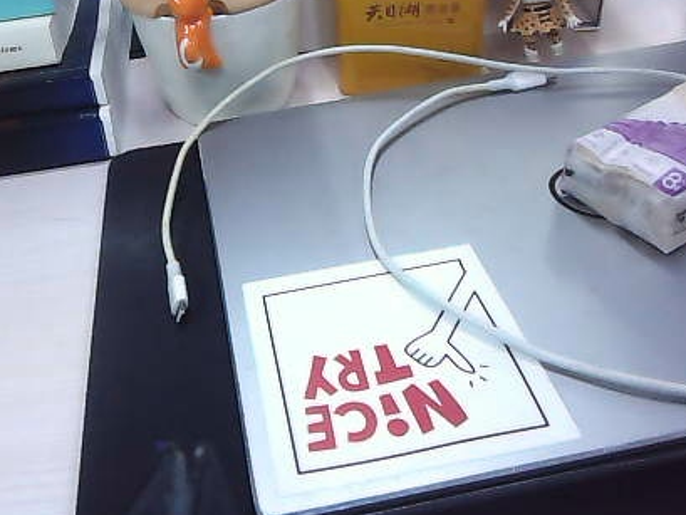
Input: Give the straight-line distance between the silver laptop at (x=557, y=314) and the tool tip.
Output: Around 20.2 cm
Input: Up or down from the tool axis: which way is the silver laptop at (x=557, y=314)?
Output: Down
